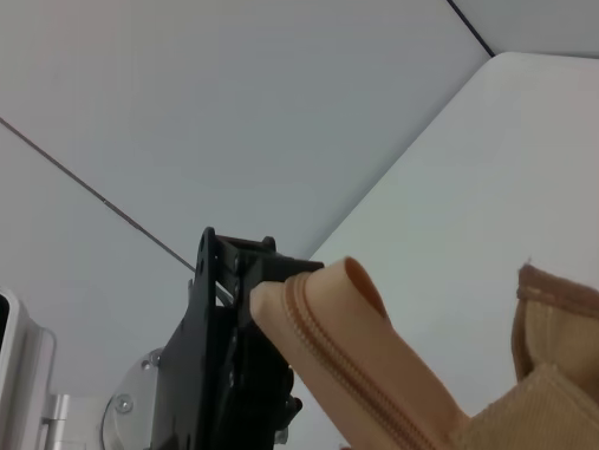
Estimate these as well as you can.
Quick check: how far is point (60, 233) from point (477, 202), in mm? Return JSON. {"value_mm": 405}
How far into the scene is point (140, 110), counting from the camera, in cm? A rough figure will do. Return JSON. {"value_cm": 71}
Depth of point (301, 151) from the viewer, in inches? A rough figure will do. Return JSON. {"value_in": 31}
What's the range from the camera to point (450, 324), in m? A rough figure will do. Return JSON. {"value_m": 0.57}
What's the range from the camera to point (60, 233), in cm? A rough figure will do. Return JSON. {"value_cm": 71}
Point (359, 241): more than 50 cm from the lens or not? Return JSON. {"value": true}
